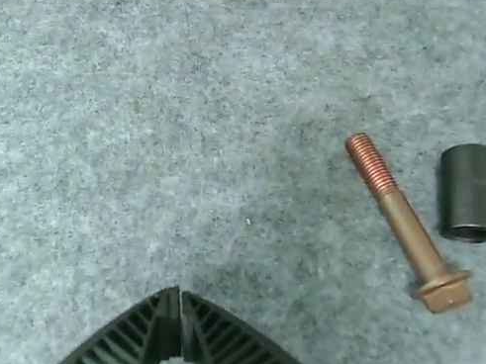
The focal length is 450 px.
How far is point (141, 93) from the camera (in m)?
0.200
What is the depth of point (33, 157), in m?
0.190
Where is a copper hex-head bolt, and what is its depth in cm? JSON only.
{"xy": [442, 289], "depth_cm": 15.1}
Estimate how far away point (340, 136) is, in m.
0.190
